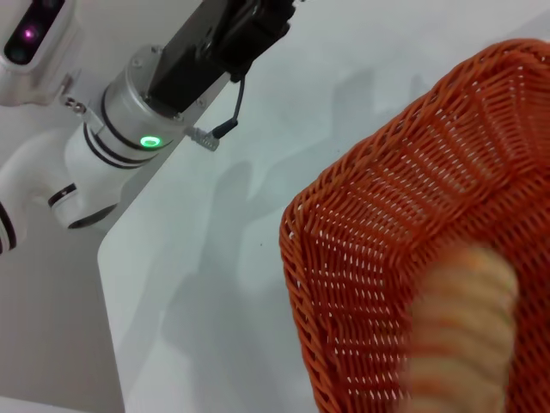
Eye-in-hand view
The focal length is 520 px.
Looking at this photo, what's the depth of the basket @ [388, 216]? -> It's 40.2 cm away.
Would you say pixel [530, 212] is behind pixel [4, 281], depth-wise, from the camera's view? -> No.
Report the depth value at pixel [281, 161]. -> I'd say 57.1 cm.
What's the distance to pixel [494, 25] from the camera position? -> 42.5 cm, roughly.
